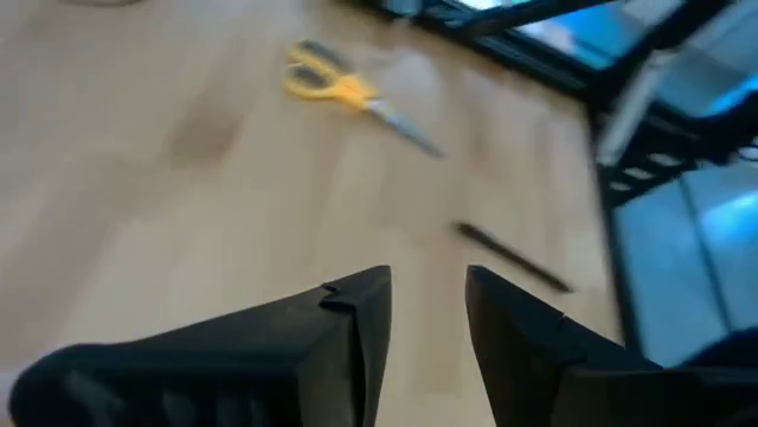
Along the gripper's pointing direction, the dark pen at (512, 256) lies ahead of the fingertips by 10 inches.
To grasp the dark pen at (512, 256), the jaws have to slide right.
